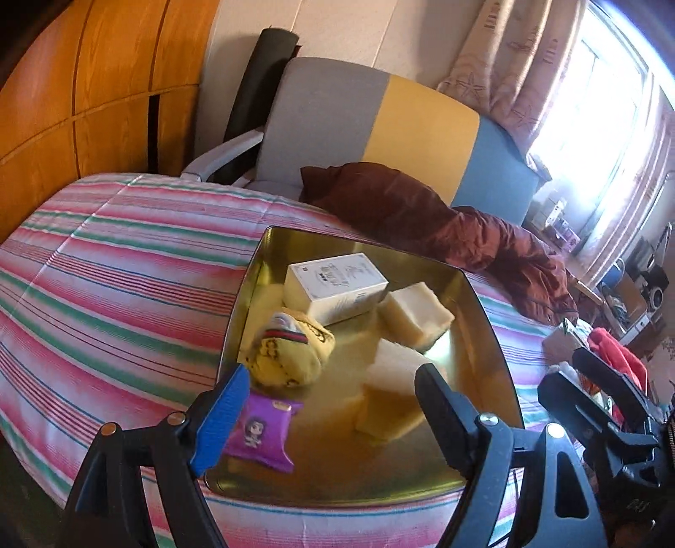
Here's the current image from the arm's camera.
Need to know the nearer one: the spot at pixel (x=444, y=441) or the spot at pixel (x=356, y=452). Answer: The spot at pixel (x=444, y=441).
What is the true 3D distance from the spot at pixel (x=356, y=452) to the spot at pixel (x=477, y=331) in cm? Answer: About 20.3cm.
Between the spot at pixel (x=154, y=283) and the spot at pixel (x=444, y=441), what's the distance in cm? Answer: About 31.0cm.
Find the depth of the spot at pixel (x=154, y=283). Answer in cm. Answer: About 25.2cm.
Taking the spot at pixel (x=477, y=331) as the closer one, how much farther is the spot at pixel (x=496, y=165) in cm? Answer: About 47.8cm.
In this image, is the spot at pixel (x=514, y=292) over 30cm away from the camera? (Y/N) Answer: Y.
